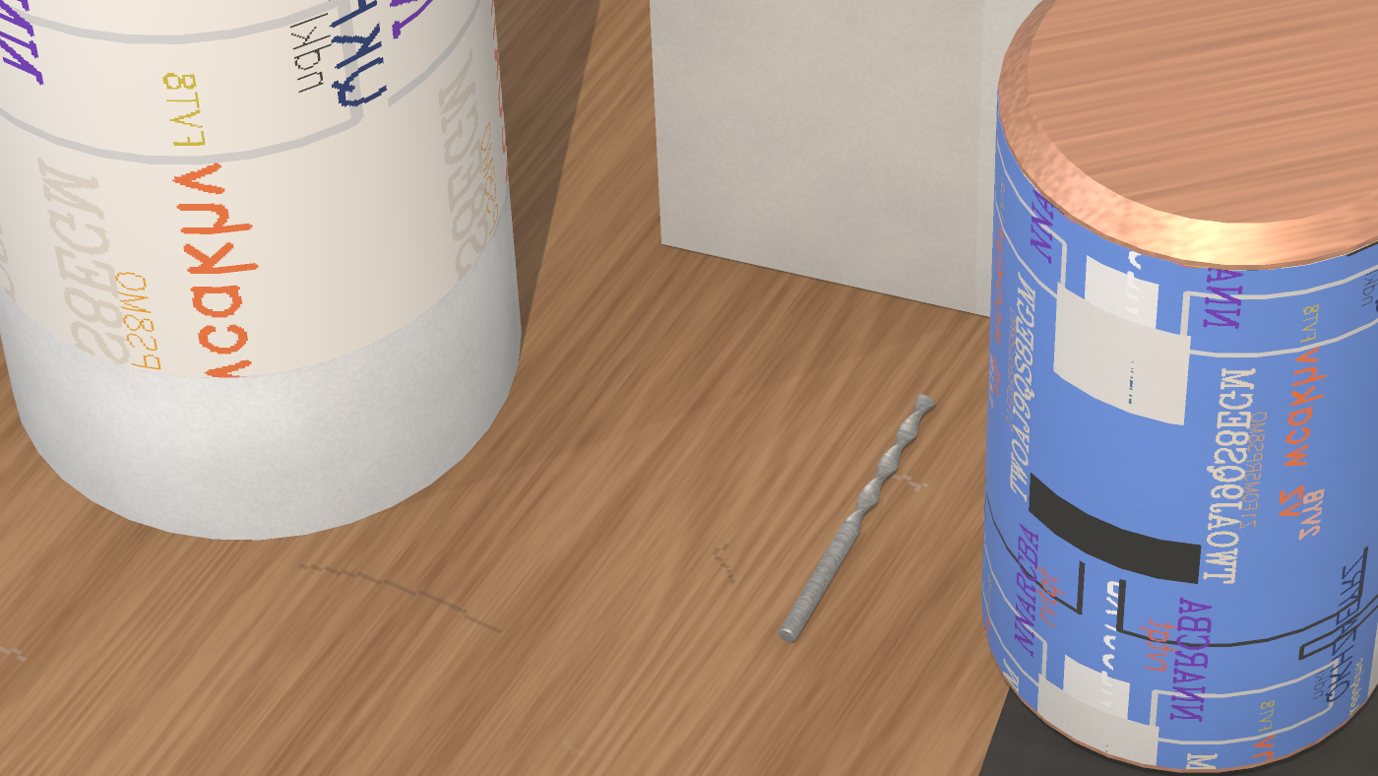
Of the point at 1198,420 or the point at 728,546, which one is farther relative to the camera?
the point at 728,546

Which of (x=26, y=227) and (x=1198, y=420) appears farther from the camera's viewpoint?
(x=26, y=227)

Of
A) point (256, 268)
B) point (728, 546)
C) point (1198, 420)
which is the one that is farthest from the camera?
point (728, 546)

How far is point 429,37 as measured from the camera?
26.10 inches

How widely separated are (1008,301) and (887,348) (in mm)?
116

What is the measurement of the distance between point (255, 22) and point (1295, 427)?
162 millimetres

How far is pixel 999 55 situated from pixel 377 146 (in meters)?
0.106

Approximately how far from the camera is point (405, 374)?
70.6 centimetres

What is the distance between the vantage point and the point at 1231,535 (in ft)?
2.082

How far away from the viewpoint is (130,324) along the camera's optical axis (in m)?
0.685

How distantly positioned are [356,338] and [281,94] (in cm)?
5.7

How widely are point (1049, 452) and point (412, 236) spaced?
11.2 centimetres

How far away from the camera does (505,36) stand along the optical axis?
801 millimetres

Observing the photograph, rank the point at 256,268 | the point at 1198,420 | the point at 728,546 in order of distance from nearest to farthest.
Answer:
the point at 1198,420 → the point at 256,268 → the point at 728,546

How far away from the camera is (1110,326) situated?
60.9 centimetres

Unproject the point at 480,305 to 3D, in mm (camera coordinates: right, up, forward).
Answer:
(-34, 14, 715)

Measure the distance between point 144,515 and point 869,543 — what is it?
0.120 metres

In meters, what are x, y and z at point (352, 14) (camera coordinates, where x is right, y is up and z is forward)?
(-0.050, 0.055, 0.645)

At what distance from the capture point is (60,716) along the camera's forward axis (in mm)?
697

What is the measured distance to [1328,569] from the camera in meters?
0.647

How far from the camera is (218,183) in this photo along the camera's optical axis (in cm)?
65.9

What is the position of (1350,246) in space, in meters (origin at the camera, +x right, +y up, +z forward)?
(0.090, 0.019, 0.594)

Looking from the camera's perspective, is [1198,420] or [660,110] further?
[660,110]
